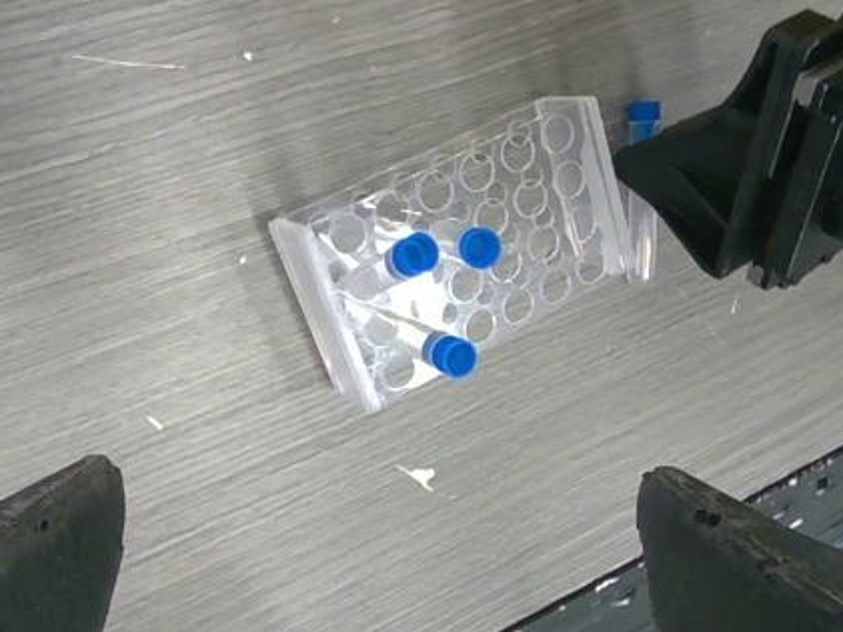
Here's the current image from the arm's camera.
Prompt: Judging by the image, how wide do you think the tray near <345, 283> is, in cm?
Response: That'd be about 7.9 centimetres.

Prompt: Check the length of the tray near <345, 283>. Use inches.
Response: Best guess, 5.3 inches.

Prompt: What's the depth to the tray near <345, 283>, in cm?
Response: Approximately 31.4 centimetres.

